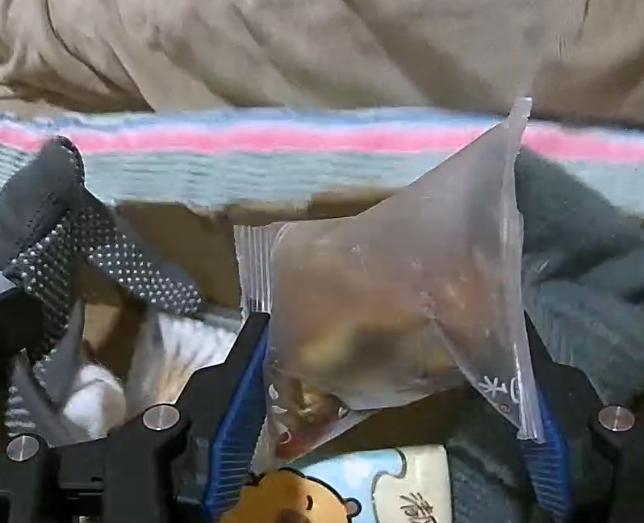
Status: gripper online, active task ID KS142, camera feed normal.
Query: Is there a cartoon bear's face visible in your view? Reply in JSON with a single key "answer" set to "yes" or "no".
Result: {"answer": "yes"}
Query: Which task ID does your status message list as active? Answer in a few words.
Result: KS142
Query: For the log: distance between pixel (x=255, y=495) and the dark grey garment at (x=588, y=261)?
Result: 10.9 cm
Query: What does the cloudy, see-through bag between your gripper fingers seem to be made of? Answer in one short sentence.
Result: It seems to be made of thin, translucent plastic.
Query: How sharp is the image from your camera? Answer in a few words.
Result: Somewhat soft and grainy
